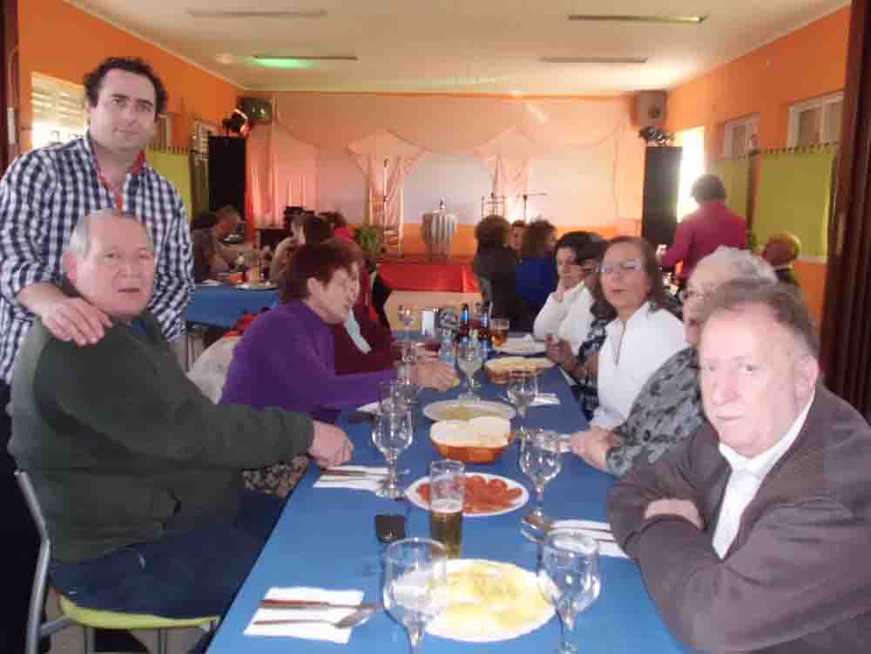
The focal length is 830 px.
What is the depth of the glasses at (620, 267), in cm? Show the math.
Endpoints: (598, 270), (641, 265)
Actual size ≈ 13.3 cm
Size in the image = √((641 - 598)² + (270 - 265)²) = 43 px
Depth = focal length × actual size / size in the image = 830 × 13.3 / 43 = 256.7 cm
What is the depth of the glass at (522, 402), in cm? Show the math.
Endpoints: (524, 370), (518, 438)
Actual size ≈ 17.1 cm
Size in the image = √((524 - 518)² + (438 - 370)²) = 68 px
Depth = focal length × actual size / size in the image = 830 × 17.1 / 68 = 208.7 cm
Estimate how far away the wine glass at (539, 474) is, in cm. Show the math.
Endpoints: (540, 428), (540, 532)
Actual size ≈ 19.9 cm
Size in the image = 532 - 428 = 104 px
Depth = focal length × actual size / size in the image = 830 × 19.9 / 104 = 158.8 cm
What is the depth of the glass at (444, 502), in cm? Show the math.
Endpoints: (449, 460), (449, 556)
Actual size ≈ 16.2 cm
Size in the image = 556 - 460 = 96 px
Depth = focal length × actual size / size in the image = 830 × 16.2 / 96 = 140.1 cm
